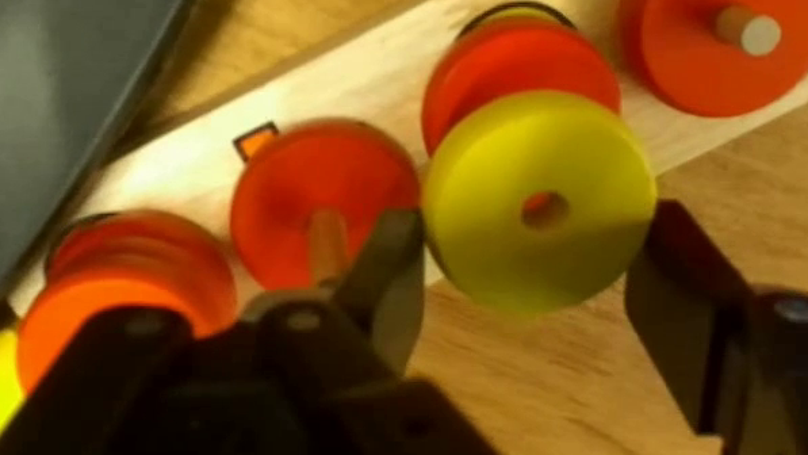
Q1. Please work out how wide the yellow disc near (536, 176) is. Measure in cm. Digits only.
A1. 3.5

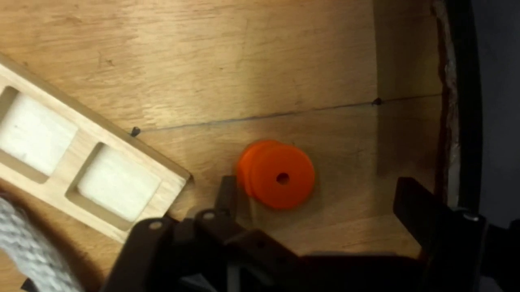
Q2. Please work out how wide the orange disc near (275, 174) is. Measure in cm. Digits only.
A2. 4.5

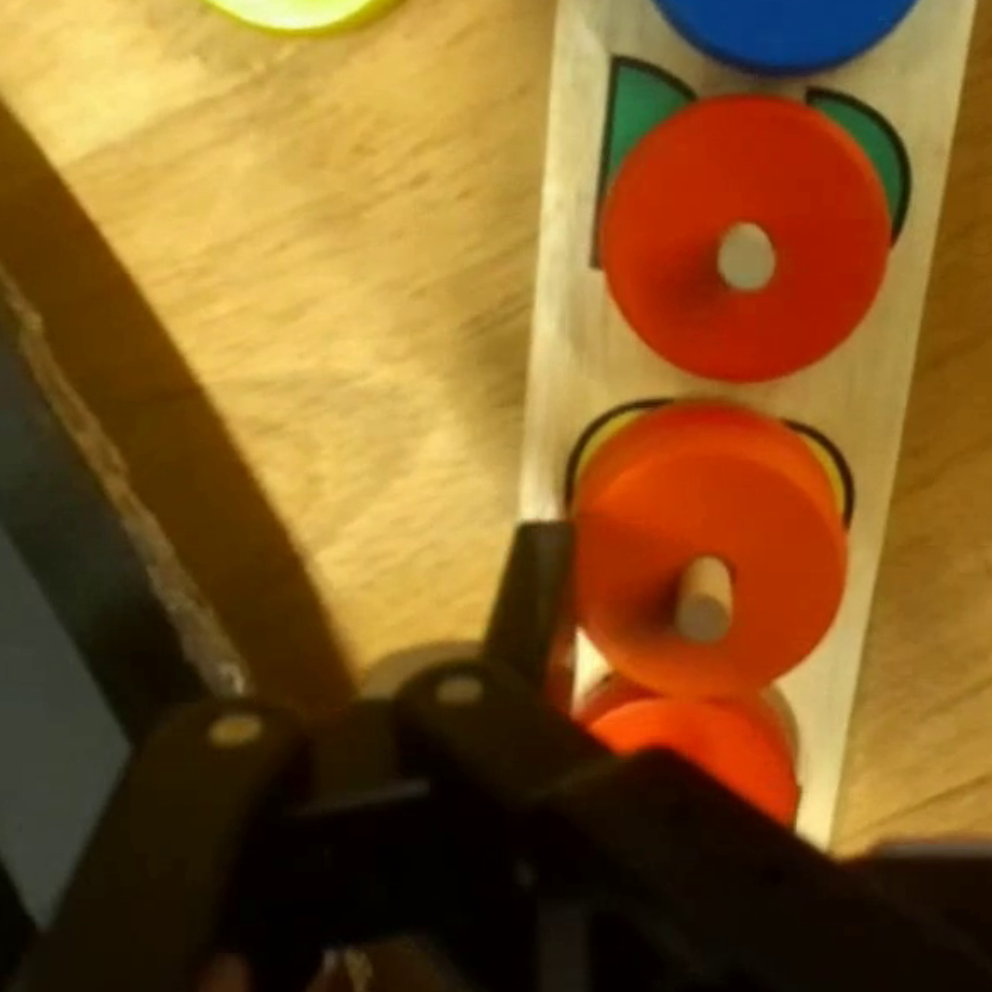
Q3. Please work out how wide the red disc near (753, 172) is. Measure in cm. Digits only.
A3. 3.7

